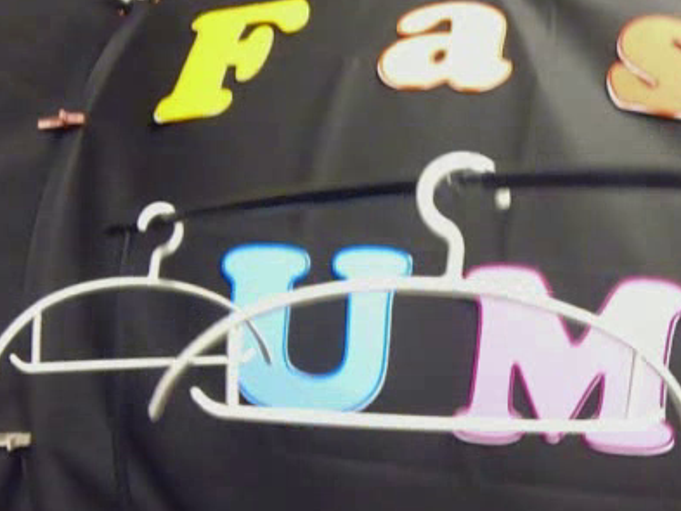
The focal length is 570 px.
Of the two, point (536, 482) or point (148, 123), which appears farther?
point (148, 123)

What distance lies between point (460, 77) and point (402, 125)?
0.435 ft

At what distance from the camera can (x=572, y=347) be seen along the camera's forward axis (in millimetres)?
738

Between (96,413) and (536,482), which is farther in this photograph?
(96,413)

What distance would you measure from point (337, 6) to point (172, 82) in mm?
330

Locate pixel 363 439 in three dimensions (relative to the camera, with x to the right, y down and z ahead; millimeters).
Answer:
(24, 312, 807)

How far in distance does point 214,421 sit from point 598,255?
68.4 centimetres

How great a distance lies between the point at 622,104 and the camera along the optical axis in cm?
79.2

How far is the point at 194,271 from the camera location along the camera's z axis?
914mm

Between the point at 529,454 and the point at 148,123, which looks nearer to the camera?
the point at 529,454

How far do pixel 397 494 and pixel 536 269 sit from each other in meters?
0.446

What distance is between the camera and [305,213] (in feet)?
2.891

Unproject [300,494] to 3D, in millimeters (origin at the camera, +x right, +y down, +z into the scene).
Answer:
(-88, 419, 823)

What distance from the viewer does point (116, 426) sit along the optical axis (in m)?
0.936

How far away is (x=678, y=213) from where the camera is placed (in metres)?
0.737

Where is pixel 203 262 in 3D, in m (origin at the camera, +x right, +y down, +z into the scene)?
(-0.230, 0.003, 0.912)

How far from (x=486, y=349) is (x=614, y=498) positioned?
335 millimetres

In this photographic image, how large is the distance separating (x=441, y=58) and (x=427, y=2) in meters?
0.148

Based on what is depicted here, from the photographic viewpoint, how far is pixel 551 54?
0.842m

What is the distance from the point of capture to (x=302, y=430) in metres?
0.836

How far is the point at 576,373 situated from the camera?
0.731 m
